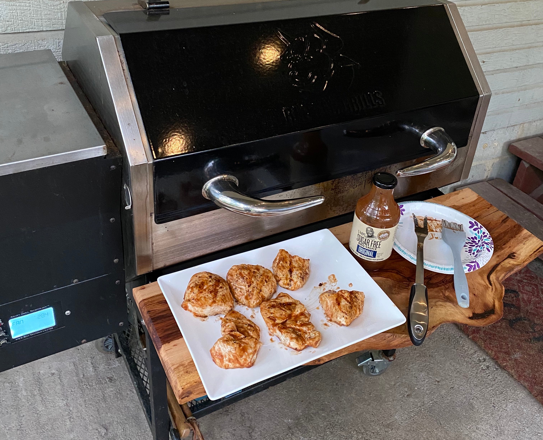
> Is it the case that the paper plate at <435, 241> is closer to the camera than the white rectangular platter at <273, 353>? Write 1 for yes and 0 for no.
0
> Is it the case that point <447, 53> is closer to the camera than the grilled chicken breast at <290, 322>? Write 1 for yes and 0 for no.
0
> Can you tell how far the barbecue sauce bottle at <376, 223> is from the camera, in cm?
132.3 centimetres
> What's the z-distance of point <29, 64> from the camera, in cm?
138.6 centimetres
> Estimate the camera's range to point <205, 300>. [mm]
1206 millimetres
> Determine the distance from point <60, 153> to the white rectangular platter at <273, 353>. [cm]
46.2 centimetres
